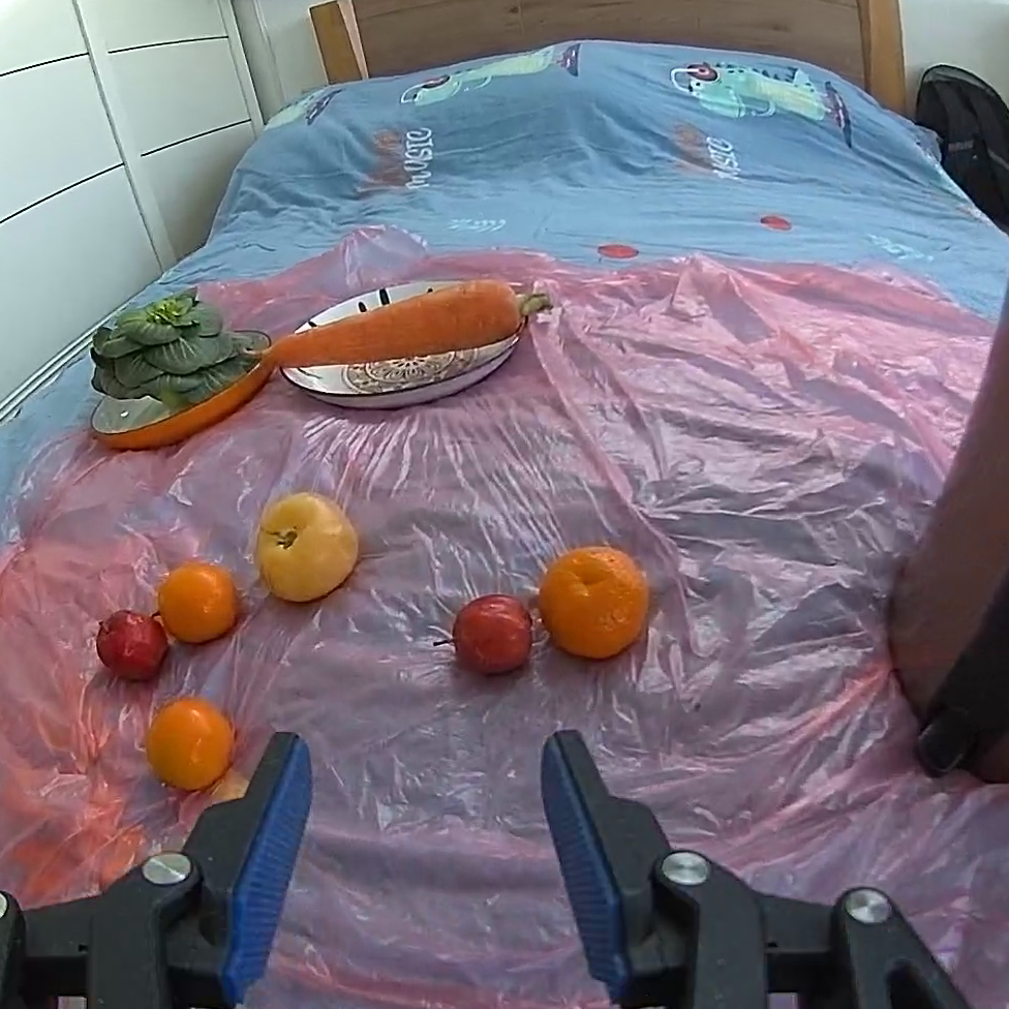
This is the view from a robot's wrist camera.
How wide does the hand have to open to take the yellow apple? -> About 2.0 inches, judging by the image.
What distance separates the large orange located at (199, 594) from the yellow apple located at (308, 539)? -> approx 2.4 inches
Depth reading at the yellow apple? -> Close to 11.6 inches.
